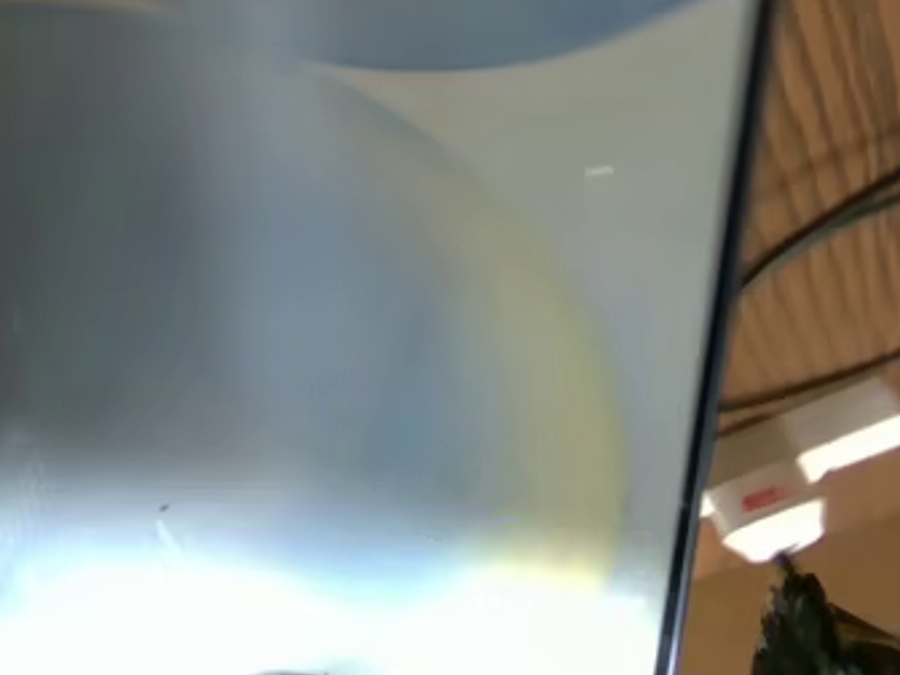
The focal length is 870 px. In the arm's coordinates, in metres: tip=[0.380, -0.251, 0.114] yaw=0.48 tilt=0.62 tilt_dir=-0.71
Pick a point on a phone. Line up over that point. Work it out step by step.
Phone: at (258, 121)
Where the gripper would land: (350, 633)
Error right in the picture ≈ -0.001 m
Error up in the picture ≈ 0.051 m
Picture right, in the arm's axes = (cos(yaw), sin(yaw)) = (cos(0.48), sin(0.48)) = (0.887, 0.462)
Picture up, in the arm's axes = (-sin(yaw), cos(yaw)) = (-0.462, 0.887)
Move = error right × picture right + error up × picture up = -0.001 × (0.887, 0.462) + 0.051 × (-0.462, 0.887) = (-0.024, 0.045) m
New position = tip + move = (0.380, -0.251) + (-0.024, 0.045) = (0.356, -0.206) m
Length of the move = √((-0.024)² + 0.045²) = 0.051 m
Lined up before the move (within 0.02 m)? 0.051 ≥ 0.02, so no
